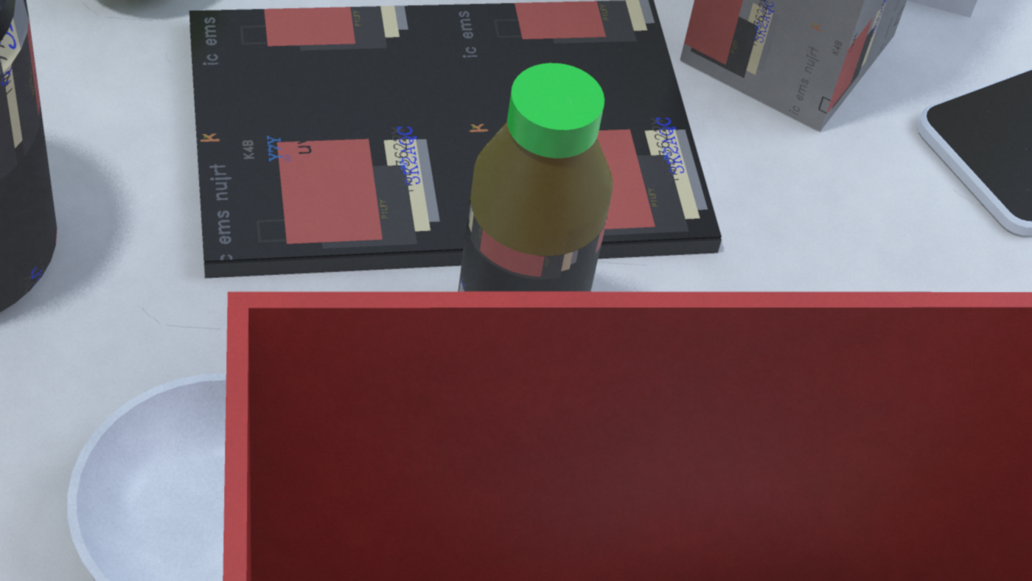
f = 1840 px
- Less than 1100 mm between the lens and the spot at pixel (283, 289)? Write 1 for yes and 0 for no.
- 1
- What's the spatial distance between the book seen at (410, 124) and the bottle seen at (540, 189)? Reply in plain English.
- Somewhere around 153 mm.
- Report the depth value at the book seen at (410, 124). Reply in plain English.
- Roughly 737 mm from the viewpoint.
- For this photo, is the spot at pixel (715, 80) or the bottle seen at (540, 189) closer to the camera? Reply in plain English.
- Going with the bottle seen at (540, 189).
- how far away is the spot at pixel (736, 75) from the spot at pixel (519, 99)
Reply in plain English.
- I get 216 mm.
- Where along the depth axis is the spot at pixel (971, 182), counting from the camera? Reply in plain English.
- Approximately 756 mm.
